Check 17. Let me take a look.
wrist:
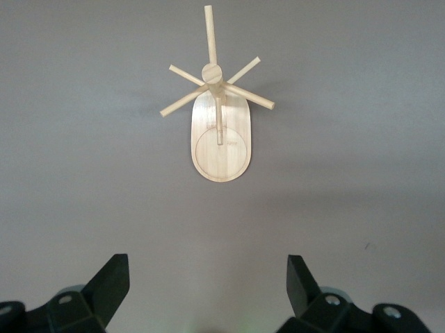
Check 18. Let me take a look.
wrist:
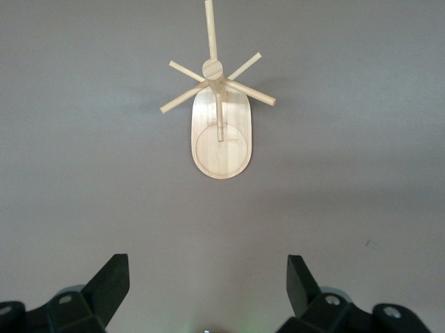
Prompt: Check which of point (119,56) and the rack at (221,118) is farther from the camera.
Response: point (119,56)

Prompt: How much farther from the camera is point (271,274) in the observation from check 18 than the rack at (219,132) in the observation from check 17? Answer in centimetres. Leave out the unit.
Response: 10.7

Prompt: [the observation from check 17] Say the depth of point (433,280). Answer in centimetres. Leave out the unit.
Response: 66.1

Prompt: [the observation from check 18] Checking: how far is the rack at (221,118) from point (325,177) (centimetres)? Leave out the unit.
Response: 30.2

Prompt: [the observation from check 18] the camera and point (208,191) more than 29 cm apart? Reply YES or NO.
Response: YES

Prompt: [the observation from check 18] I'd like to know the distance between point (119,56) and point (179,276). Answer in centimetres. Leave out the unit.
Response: 54.7

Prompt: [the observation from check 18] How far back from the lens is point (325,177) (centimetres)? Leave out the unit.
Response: 63.1

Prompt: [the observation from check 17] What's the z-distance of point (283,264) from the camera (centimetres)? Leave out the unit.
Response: 66.7

